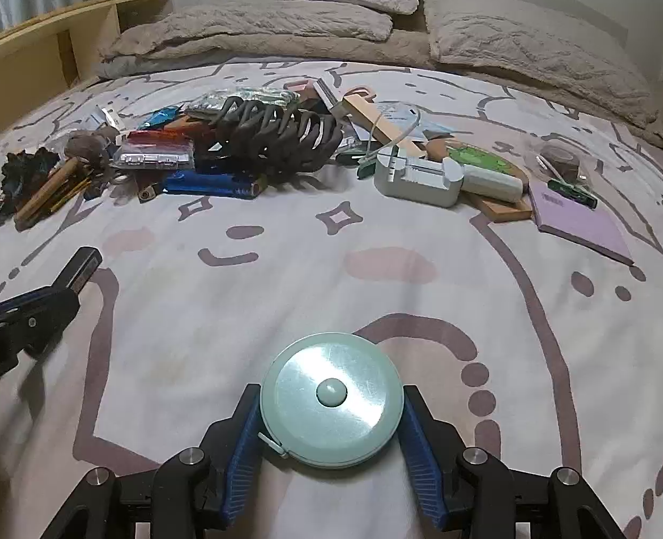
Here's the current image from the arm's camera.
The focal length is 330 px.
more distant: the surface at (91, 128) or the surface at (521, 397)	the surface at (91, 128)
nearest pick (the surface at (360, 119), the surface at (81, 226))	the surface at (81, 226)
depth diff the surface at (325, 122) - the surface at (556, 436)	133 millimeters
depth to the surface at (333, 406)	99 millimeters
